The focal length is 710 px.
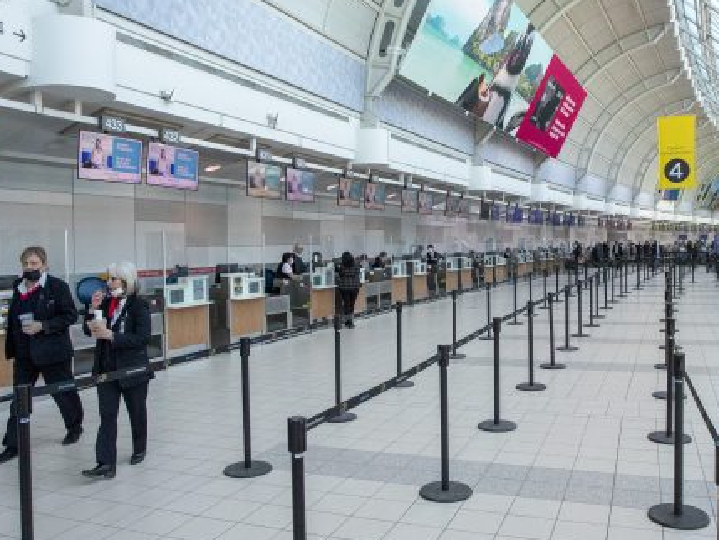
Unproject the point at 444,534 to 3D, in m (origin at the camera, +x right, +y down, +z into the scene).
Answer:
(0.52, 1.60, 4.24)

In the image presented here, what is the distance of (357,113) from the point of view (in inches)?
651

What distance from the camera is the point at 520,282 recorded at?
29.4 metres

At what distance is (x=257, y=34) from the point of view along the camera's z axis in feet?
41.0

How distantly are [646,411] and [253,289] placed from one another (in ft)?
25.9

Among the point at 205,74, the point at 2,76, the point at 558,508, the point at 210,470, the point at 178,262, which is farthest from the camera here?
the point at 178,262

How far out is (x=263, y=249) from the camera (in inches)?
677

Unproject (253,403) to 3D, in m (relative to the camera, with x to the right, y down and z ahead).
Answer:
(-1.20, 1.52, 8.04)

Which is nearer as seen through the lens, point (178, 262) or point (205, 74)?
point (205, 74)

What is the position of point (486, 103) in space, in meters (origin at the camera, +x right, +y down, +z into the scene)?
(3.93, -5.11, 21.87)

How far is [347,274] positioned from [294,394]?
683 cm

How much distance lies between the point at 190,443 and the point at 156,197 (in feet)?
28.7

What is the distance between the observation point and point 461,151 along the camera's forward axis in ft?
76.8

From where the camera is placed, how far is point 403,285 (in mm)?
20553

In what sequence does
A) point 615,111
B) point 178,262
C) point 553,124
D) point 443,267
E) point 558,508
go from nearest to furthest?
point 558,508 < point 178,262 < point 443,267 < point 553,124 < point 615,111

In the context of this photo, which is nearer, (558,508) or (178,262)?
(558,508)

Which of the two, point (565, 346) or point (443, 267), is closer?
point (565, 346)

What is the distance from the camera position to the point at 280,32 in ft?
43.3

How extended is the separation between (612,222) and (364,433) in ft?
146

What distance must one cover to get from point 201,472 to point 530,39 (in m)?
20.6

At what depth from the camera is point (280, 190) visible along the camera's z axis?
13.3m

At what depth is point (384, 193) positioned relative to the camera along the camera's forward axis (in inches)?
690

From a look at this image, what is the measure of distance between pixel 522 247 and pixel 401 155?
61.2 ft
